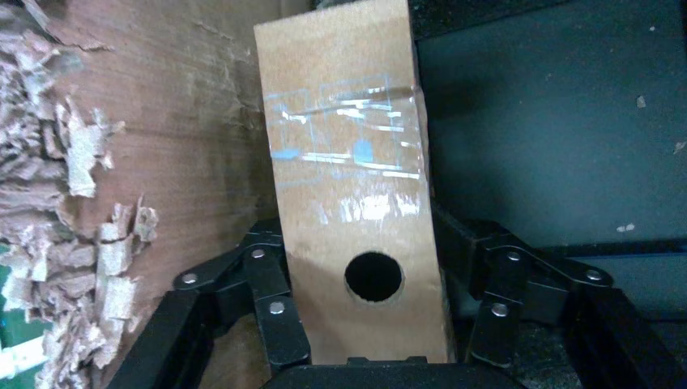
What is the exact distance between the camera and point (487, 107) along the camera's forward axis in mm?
216

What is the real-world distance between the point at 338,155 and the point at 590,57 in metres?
0.17

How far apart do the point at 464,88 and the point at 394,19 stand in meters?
0.12

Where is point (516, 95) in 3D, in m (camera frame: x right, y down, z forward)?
(0.103, -0.062, 0.210)

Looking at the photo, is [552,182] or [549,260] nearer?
[549,260]

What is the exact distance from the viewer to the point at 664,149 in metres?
0.19

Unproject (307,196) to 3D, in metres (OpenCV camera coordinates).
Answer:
(-0.013, -0.001, 0.127)

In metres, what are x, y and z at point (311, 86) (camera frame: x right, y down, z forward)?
(-0.012, -0.040, 0.125)

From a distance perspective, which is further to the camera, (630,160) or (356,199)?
(630,160)

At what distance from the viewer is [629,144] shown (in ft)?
0.64

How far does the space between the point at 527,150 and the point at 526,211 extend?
3.7 cm

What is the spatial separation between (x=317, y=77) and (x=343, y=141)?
2.5 cm

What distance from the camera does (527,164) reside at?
21.3 centimetres

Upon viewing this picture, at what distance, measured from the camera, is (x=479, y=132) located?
0.22 meters

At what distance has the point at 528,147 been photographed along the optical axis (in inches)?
8.34

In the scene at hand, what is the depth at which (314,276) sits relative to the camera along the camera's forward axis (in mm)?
127

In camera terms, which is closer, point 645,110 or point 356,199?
point 356,199

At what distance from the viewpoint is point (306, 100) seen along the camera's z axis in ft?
0.41

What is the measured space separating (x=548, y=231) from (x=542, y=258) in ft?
0.38

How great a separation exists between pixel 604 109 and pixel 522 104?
4.3 centimetres

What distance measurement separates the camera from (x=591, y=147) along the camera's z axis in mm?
202
